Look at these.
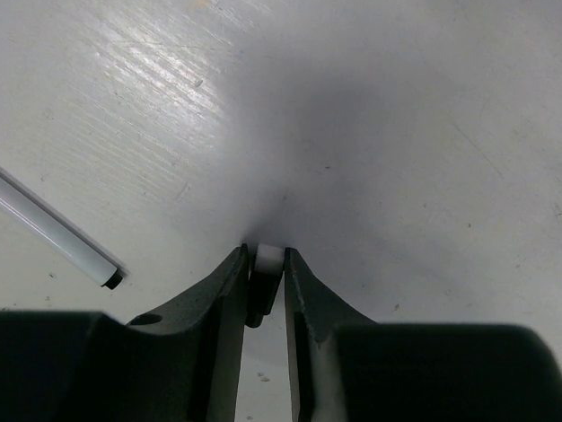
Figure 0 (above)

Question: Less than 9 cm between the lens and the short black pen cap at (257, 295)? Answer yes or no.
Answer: no

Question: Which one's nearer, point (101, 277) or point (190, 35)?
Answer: Of point (101, 277) and point (190, 35), the one in front from the camera's view is point (190, 35).

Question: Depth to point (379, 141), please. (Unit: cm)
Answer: The z-distance from the camera to point (379, 141) is 12.6 cm.

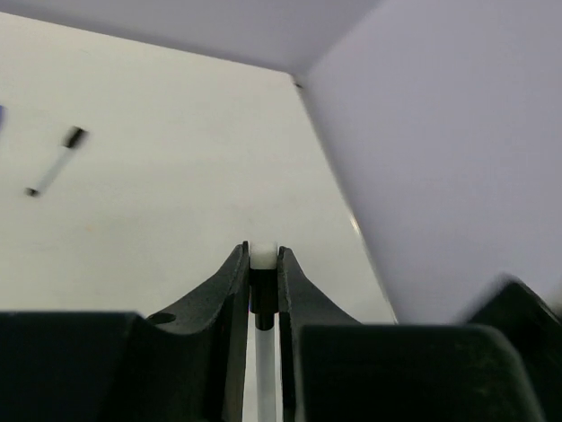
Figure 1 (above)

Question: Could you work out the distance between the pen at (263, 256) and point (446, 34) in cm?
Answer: The Euclidean distance from the pen at (263, 256) to point (446, 34) measures 66.8 cm.

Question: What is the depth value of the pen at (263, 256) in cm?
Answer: The camera's distance to the pen at (263, 256) comes out to 13.9 cm.

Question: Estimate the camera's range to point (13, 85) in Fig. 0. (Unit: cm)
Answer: Looking through the camera, point (13, 85) in Fig. 0 is about 11.7 cm away.

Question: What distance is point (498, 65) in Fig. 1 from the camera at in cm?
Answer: The z-distance from the camera to point (498, 65) in Fig. 1 is 58.3 cm.

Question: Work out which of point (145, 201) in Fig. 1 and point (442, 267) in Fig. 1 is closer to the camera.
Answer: Measured from the camera, the closer of point (145, 201) in Fig. 1 and point (442, 267) in Fig. 1 is point (145, 201) in Fig. 1.

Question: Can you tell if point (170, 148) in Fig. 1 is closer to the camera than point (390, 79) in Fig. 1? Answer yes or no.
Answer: yes

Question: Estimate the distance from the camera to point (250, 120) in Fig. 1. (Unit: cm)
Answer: From the look of it, point (250, 120) in Fig. 1 is 68.1 cm from the camera.

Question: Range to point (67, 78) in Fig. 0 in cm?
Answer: Along the camera's viewing axis, point (67, 78) in Fig. 0 is 11.6 cm out.

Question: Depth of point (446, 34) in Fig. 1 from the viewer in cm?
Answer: The z-distance from the camera to point (446, 34) in Fig. 1 is 62.9 cm.

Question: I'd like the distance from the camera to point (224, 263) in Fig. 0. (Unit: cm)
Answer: The camera is separated from point (224, 263) in Fig. 0 by 12.1 cm.

